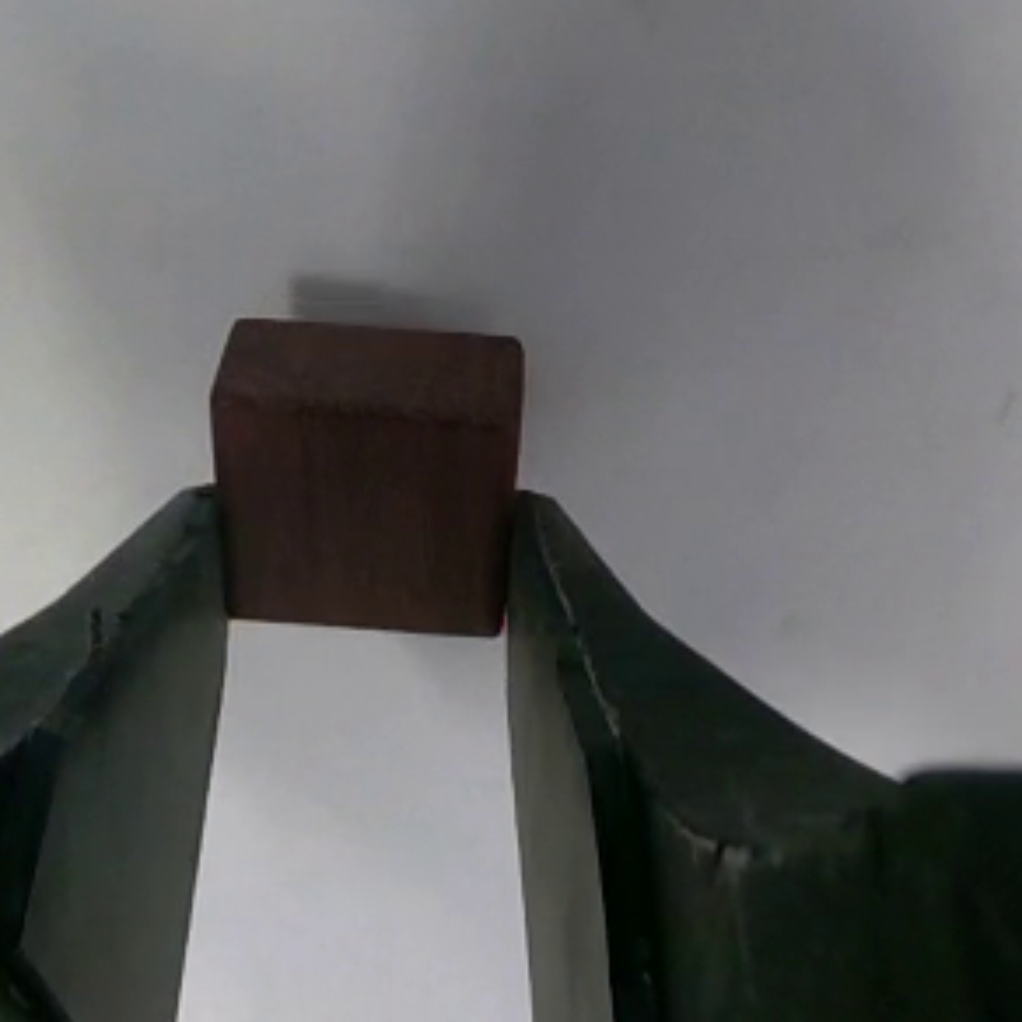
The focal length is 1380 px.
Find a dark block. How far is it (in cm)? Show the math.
Position in the image: (369, 442)
Endpoints: (217, 466), (514, 487)
Size in the image = √((514 − 217)² + (487 − 466)²) = 298 px
Actual size ≈ 3.0 cm
Distance = focal length × actual size / size in the image = 1380 × 3.0 / 298 = 13.9 cm
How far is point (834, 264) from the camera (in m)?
0.136
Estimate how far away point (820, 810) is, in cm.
6.8
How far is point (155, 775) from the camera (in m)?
0.107
